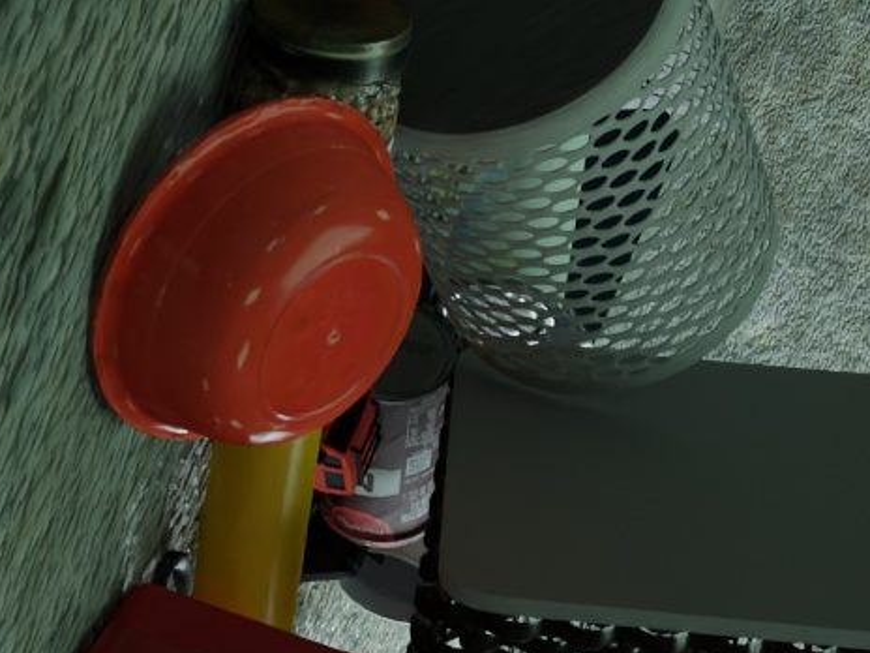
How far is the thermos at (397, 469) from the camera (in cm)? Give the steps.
Edges: (418, 314), (371, 613)
Actual span parallel to the image plane ≈ 18.8 cm
Span in pixels = √((418 - 371)² + (613 - 314)²) = 303 px
Focal length ≈ 1720 px
Distance from the camera = focal length × actual span / span in pixels = 1720 × 18.8 / 303 = 106.7 cm
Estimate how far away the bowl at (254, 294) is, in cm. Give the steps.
Edges: (270, 102), (268, 446)
Actual span parallel to the image plane ≈ 11.3 cm
Span in pixels = √((270 - 268)² + (446 - 102)²) = 344 px
Distance from the camera = focal length × actual span / span in pixels = 1720 × 11.3 / 344 = 56.5 cm
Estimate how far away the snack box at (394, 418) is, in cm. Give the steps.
Edges: (419, 307), (378, 551)
Actual span parallel to the image plane ≈ 12.7 cm
Span in pixels = √((419 - 378)² + (551 - 307)²) = 247 px
Distance from the camera = focal length × actual span / span in pixels = 1720 × 12.7 / 247 = 88.4 cm
